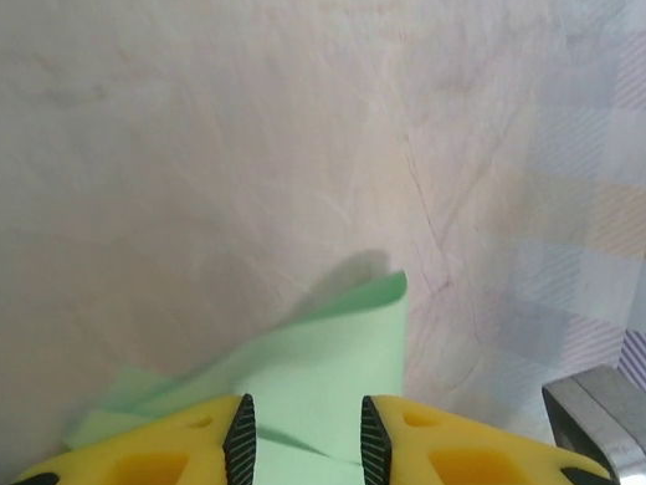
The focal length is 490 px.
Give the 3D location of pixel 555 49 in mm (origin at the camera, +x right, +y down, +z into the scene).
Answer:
(91, -75, 191)

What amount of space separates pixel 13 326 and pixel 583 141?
0.867 ft

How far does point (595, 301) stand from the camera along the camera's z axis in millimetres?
373

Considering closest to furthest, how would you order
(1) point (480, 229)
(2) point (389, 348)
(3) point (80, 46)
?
(3) point (80, 46) < (2) point (389, 348) < (1) point (480, 229)

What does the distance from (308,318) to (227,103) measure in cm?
5.1

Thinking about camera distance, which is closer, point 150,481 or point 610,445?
point 150,481

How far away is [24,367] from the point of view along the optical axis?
6.3cm

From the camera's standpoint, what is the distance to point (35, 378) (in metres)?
0.064

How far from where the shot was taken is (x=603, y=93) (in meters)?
0.262

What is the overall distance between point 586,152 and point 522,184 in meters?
0.092

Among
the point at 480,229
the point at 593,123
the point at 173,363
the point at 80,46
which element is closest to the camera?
the point at 80,46

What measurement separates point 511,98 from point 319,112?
9.9 centimetres

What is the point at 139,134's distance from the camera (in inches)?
2.69

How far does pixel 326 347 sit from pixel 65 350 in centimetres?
6.1

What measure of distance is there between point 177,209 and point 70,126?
0.067ft

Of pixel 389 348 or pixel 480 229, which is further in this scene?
pixel 480 229

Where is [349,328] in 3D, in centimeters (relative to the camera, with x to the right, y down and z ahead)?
(0.6, 2.1, 11.9)

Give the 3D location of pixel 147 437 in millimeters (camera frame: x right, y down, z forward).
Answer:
(-26, 29, 72)

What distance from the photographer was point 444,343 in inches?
6.67

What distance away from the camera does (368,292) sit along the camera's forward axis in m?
0.124

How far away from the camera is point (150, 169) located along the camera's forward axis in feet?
0.232

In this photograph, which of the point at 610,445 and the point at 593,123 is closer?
the point at 610,445

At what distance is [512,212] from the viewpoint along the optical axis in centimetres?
19.3
